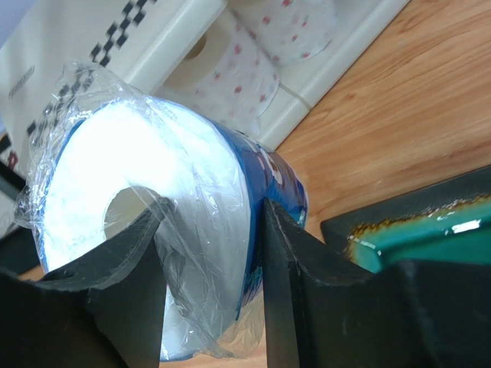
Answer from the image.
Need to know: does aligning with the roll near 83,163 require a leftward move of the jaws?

yes

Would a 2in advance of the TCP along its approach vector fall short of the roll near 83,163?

no

